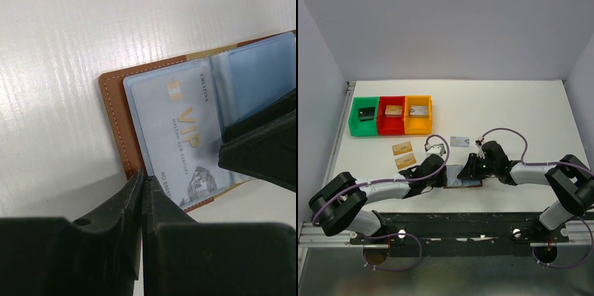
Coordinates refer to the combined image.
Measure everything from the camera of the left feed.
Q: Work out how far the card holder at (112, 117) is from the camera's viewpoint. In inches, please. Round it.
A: It's roughly 6 inches from the lens.
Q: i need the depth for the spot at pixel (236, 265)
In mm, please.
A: 29 millimeters from the camera.
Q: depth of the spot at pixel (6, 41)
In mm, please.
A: Estimated at 126 millimeters.
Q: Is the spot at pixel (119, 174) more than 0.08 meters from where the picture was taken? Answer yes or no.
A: yes
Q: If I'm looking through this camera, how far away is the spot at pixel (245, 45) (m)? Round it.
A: Somewhere near 0.16 meters.
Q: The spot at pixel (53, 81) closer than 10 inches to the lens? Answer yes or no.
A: yes
